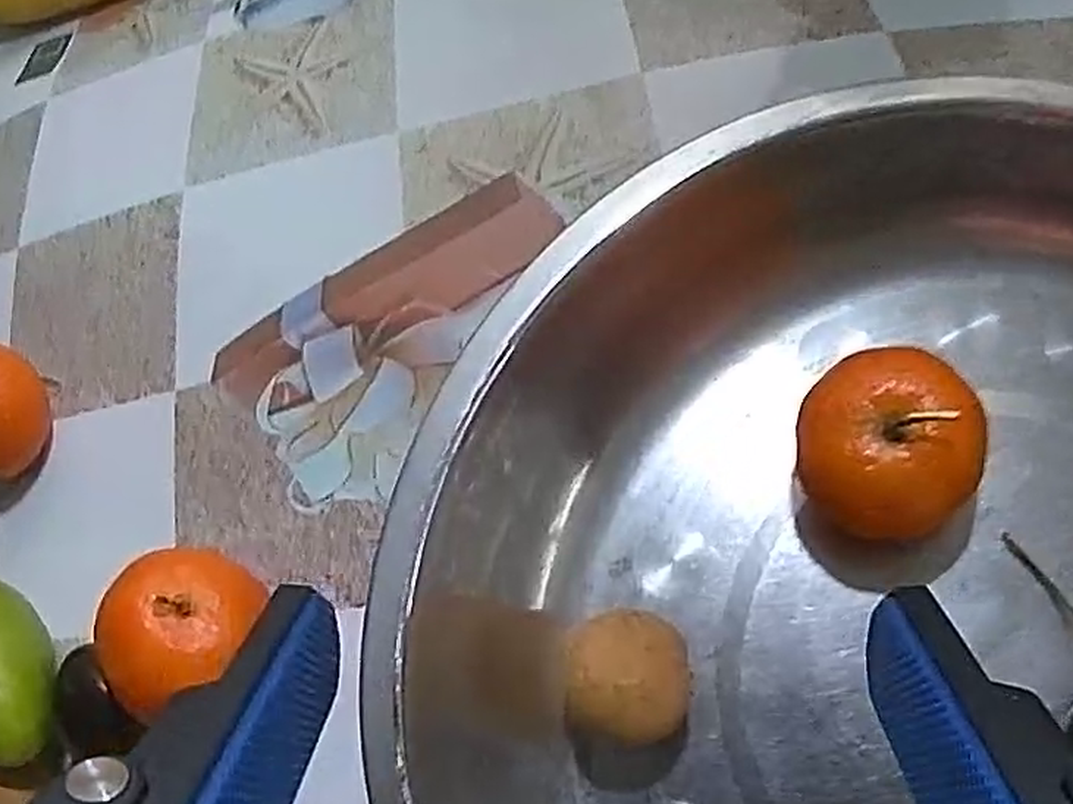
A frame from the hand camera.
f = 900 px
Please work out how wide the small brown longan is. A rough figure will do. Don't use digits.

two centimetres

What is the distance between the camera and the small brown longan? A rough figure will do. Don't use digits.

fifteen centimetres

